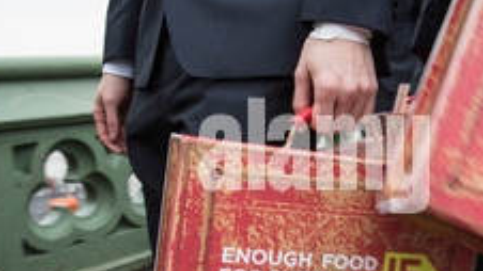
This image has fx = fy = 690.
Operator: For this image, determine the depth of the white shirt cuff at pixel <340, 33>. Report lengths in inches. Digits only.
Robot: 33.8
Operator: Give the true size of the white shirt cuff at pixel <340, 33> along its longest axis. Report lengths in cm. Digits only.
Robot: 7.5
